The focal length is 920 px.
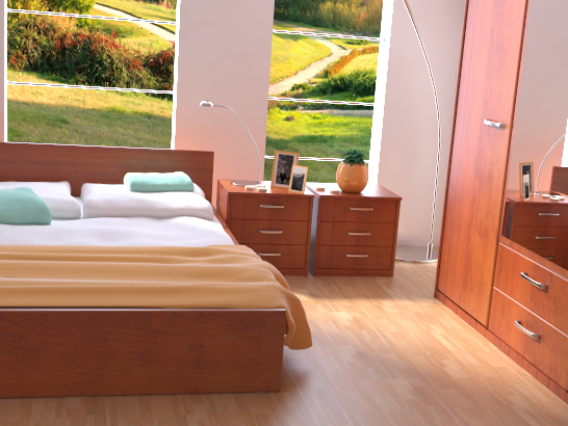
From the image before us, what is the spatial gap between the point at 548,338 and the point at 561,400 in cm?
25

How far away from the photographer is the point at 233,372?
123 inches

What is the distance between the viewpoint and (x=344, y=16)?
23.3 ft

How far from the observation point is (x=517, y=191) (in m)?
3.65

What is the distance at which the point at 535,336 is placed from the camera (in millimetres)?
3453

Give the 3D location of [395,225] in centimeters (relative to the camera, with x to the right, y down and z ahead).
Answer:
(58, 7, 478)

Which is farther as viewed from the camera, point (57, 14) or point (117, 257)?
point (57, 14)

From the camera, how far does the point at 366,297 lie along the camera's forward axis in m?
4.41

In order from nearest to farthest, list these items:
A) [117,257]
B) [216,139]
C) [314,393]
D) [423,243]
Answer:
1. [314,393]
2. [117,257]
3. [216,139]
4. [423,243]

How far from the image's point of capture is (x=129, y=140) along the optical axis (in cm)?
719

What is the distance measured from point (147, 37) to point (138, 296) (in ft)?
14.1

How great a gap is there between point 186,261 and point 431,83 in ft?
7.99

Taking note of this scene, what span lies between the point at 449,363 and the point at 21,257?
5.49 ft

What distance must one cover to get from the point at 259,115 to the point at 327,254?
3.19ft

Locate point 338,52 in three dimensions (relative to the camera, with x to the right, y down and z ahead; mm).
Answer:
(423, -1235, 7144)

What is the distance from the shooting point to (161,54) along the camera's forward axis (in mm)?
7098

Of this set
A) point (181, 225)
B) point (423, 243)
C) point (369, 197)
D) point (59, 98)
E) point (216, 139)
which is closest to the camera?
point (181, 225)

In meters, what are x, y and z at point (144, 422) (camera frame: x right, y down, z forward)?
(-0.44, 0.65, 2.87)

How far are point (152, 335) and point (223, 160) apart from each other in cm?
230

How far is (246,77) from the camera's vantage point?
5168 mm

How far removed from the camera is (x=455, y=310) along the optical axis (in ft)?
13.9

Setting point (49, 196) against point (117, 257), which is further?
point (49, 196)

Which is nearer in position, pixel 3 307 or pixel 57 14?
pixel 3 307
